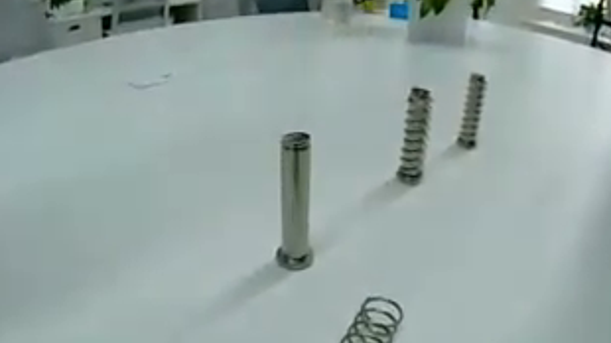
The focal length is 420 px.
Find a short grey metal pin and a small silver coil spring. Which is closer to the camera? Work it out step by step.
Short grey metal pin: pixel (298, 144), depth: about 15.5 cm
Small silver coil spring: pixel (420, 97), depth: about 23.5 cm
Compare the depths: 15.5 < 23.5
Answer: short grey metal pin
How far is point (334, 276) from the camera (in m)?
0.18
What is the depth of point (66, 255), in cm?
17.1
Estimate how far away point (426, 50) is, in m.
0.78
